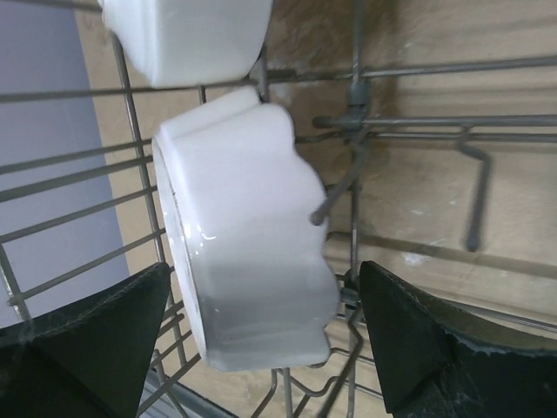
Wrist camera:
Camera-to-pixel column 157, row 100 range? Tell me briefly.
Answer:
The camera is separated from pixel column 157, row 100 by 293 mm.
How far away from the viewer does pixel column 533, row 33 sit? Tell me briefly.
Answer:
Seen from the camera, pixel column 533, row 33 lies at a depth of 152 mm.
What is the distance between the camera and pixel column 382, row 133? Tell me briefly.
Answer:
The depth of pixel column 382, row 133 is 197 mm.
